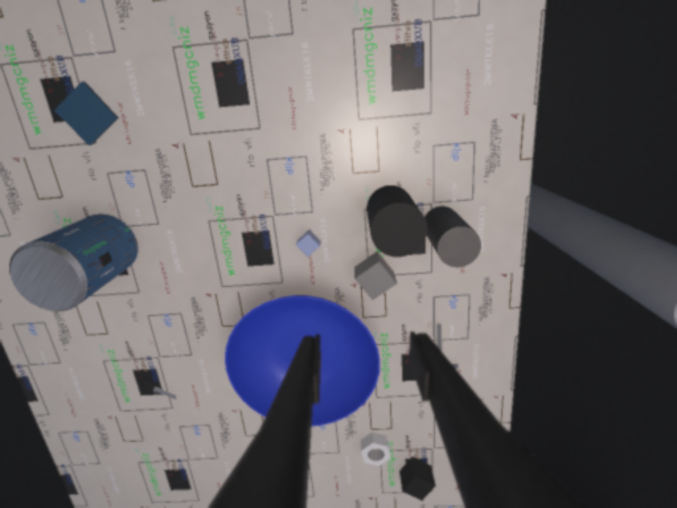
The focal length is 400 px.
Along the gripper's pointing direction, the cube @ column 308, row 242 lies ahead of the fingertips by 314 millimeters.
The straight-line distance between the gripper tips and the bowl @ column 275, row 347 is 406 millimeters.
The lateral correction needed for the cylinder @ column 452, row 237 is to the right.
